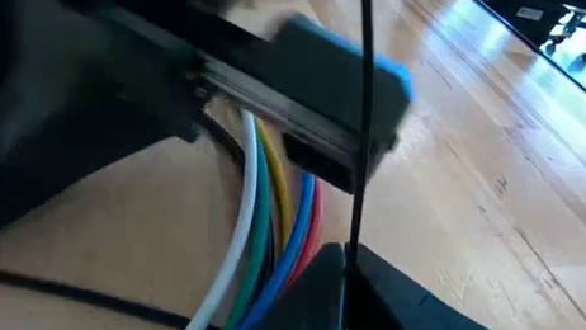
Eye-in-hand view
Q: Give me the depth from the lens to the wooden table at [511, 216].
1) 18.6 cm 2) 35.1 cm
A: 1
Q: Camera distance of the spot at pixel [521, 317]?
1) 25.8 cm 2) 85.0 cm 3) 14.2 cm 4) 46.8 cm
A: 3
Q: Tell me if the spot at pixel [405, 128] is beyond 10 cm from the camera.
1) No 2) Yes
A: 2
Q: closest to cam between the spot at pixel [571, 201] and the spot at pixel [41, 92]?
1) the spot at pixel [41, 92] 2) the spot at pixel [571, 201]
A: 1
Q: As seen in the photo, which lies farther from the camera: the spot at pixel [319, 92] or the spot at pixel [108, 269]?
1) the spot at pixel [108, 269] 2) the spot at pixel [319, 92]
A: 1
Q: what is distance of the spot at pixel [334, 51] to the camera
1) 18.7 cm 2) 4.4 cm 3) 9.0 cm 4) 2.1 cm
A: 3
